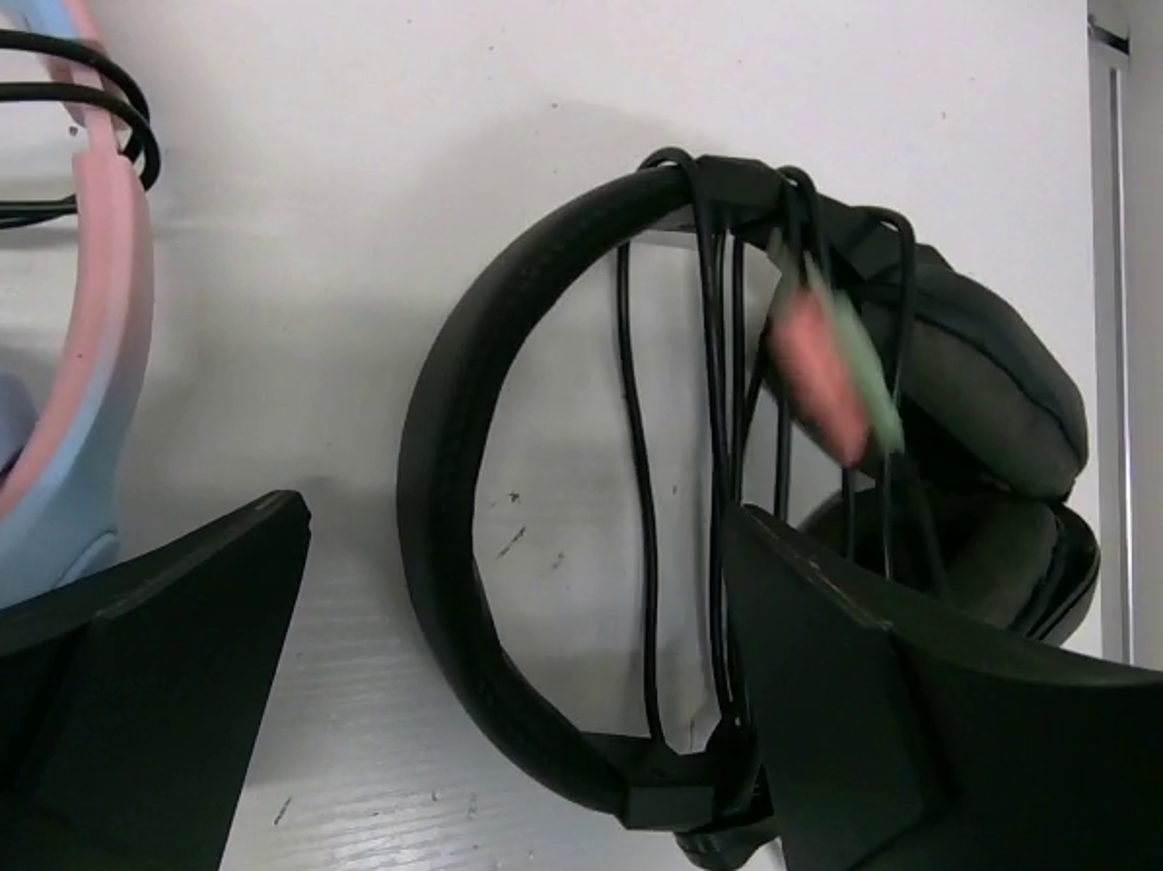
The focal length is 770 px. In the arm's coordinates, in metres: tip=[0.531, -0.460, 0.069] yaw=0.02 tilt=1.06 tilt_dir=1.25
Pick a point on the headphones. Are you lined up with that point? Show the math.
Headphones: pixel (446, 461)
Going straight down, the gripper lands at: (428, 509)
Error right in the image ~ -0.015 m (measured parallel to the ground, though from here the point appears right of the landing spot)
Error up in the image ~ 0.009 m
Image right, in the arm's axes = (cos(yaw), sin(yaw)) = (cos(0.02), sin(0.02)) = (1.000, 0.020)
Image up, in the arm's axes = (-sin(yaw), cos(yaw)) = (-0.020, 1.000)
Move = error right * image right + error up * image up = -0.015 * (1.000, 0.020) + 0.009 * (-0.020, 1.000) = (-0.015, 0.009) m
New position = tip + move = (0.531, -0.460) + (-0.015, 0.009) = (0.516, -0.451) m
Distance to move = sqrt((-0.015)**2 + 0.009**2) = 0.017 m
Lined up (within 0.02 m)? 0.017 < 0.02, so yes
